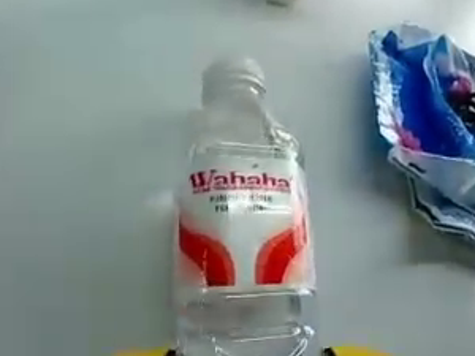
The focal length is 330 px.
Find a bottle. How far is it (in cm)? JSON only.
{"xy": [249, 350], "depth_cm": 9.9}
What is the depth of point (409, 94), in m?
0.212
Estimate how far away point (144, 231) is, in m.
0.156
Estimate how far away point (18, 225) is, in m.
0.139
